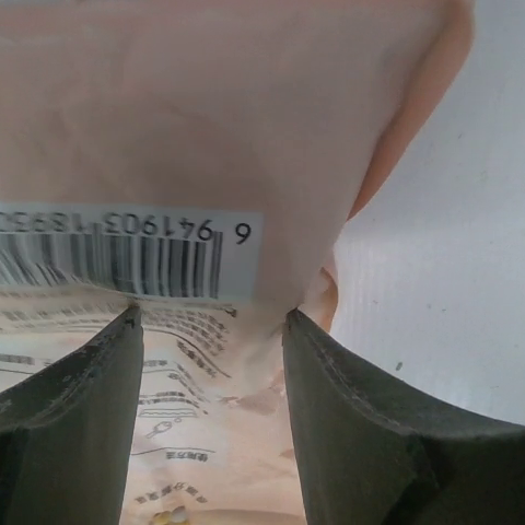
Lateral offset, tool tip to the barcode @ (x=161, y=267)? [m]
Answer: Left 0.013 m.
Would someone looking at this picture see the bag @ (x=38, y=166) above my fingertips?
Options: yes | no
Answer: yes
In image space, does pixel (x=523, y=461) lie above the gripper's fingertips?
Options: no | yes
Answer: no
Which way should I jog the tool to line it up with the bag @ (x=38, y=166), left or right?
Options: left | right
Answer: left
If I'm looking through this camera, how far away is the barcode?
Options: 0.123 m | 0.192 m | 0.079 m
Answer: 0.123 m
